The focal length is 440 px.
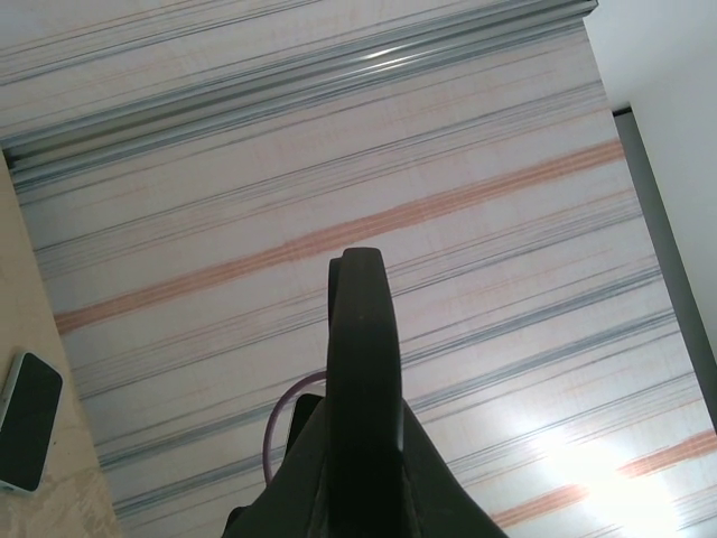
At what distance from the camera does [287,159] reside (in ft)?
2.296

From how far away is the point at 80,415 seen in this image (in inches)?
23.22

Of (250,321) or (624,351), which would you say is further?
(624,351)

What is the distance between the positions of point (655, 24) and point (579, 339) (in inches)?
23.18

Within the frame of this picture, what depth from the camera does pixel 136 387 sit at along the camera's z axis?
671 mm

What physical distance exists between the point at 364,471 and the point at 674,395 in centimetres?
88.7

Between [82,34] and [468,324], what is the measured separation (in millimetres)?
646

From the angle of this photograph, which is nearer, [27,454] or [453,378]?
[27,454]

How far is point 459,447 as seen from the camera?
2.326 ft

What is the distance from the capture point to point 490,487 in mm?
710

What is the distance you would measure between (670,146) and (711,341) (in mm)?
465

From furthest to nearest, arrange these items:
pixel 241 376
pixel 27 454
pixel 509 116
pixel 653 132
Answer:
pixel 653 132
pixel 509 116
pixel 241 376
pixel 27 454

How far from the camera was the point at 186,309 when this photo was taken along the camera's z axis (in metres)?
0.681

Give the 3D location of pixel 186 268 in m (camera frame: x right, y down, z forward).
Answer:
(-0.262, 0.004, 0.683)

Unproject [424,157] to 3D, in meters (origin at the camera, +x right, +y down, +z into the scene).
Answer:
(0.115, -0.179, 0.718)

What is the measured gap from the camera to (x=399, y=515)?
6.9cm

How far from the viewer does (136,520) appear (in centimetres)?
66.4
